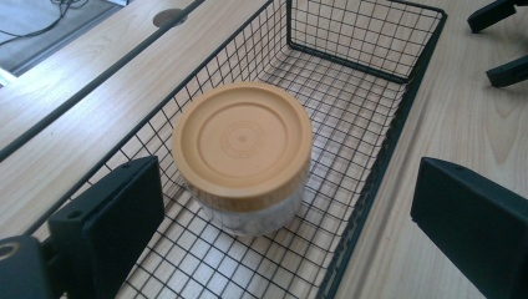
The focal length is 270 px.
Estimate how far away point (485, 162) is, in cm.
23.2
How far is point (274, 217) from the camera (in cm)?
15.5
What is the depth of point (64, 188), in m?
0.243
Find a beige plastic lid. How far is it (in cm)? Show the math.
Location: (243, 136)
Endpoints: (172, 147), (310, 147)
Size in the image = 310 - 172 = 138 px
Real size: about 7.5 cm
Distance from the camera = focal length * real size / size in the image = 270 * 7.5 / 138 = 14.7 cm
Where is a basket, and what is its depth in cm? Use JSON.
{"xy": [344, 52], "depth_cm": 31.8}
